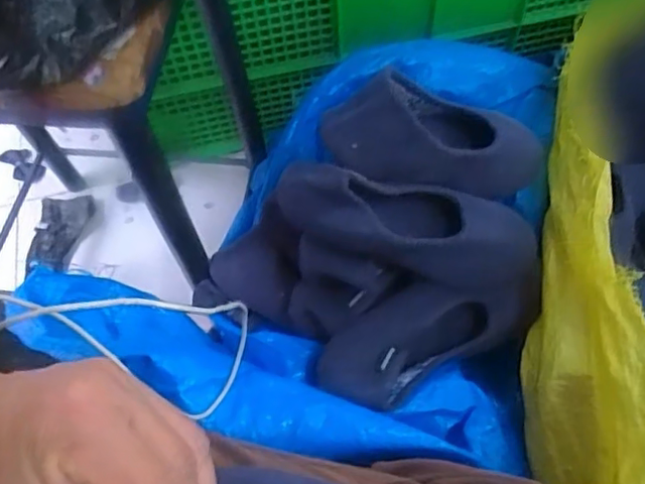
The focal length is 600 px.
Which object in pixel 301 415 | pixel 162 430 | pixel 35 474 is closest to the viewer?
pixel 35 474

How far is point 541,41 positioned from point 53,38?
842 mm

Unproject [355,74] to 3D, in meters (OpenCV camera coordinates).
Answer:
(0.038, -0.196, 0.700)

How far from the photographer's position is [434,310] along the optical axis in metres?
0.566

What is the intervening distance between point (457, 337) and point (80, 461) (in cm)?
42.3

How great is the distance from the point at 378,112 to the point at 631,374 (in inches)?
11.05

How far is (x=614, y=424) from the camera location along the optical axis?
0.434 metres

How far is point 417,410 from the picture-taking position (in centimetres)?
53.6

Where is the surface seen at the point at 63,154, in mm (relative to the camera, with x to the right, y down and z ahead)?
(-393, -133, 918)

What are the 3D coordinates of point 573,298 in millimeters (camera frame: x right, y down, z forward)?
(224, 51, 529)

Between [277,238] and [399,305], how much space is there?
13.8cm

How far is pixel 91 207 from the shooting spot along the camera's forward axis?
955mm

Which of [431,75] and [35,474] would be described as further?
[431,75]

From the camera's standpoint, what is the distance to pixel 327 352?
1.784ft

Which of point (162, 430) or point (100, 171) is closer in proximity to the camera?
point (162, 430)

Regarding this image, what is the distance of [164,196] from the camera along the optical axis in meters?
0.529

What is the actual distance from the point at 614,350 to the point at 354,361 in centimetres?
21.5

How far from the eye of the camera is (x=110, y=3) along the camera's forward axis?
1.227 feet

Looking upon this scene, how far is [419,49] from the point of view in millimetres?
711

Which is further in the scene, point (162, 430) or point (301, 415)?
point (301, 415)

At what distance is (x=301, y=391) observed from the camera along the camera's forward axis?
1.618 feet

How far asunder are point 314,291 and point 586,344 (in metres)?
0.240

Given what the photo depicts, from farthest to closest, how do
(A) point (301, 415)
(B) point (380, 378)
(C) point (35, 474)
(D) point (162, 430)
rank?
(B) point (380, 378), (A) point (301, 415), (D) point (162, 430), (C) point (35, 474)
